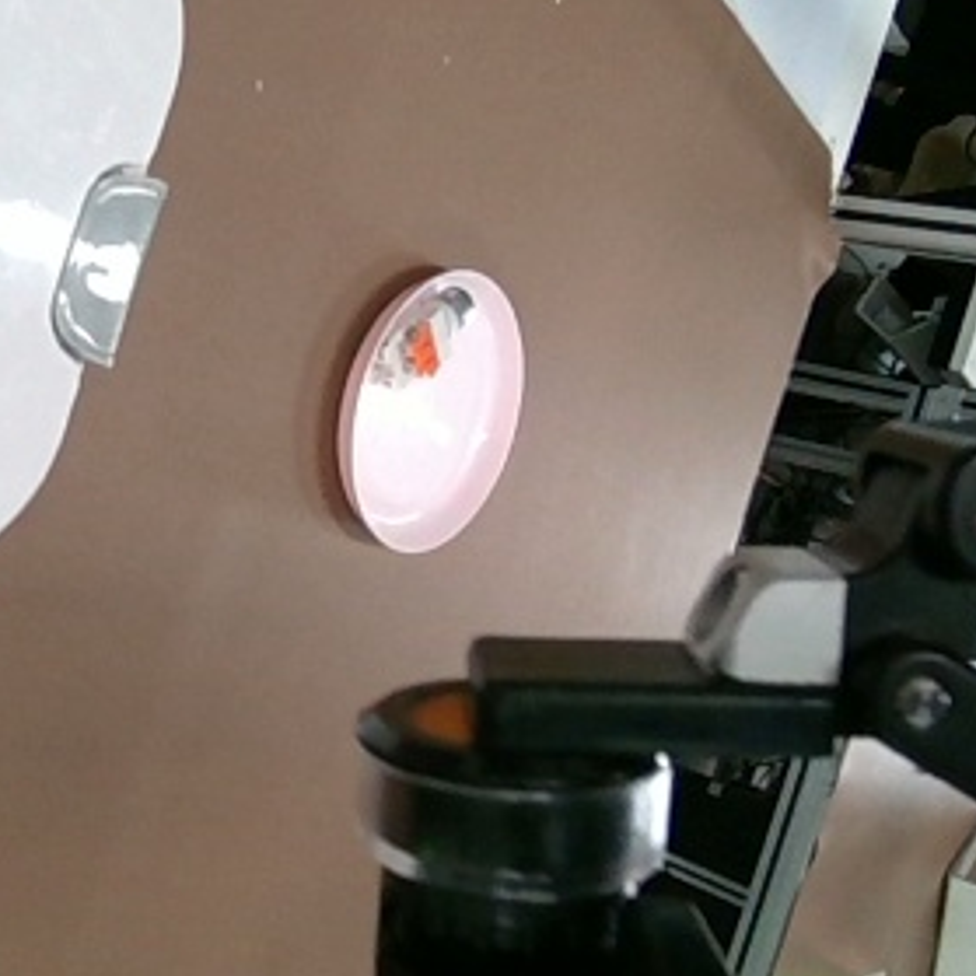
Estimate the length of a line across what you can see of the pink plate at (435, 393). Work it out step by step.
Physical size ≈ 17.9 cm
Opposite edges: (396, 546), (465, 271)
Apparent size = sqrt((465 - 396)^2 + (546 - 271)^2) = 284 px
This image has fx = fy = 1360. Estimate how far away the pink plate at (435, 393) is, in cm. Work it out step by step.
Distance = focal length * physical size / apparent size = 1360 * 17.9 / 284 = 85.7 cm
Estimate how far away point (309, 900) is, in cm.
90.6
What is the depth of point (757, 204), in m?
1.211
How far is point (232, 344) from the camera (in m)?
0.723
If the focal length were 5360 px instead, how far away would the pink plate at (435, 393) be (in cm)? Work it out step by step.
Distance = focal length * physical size / apparent size = 5360 * 17.9 / 284 = 337.8 cm
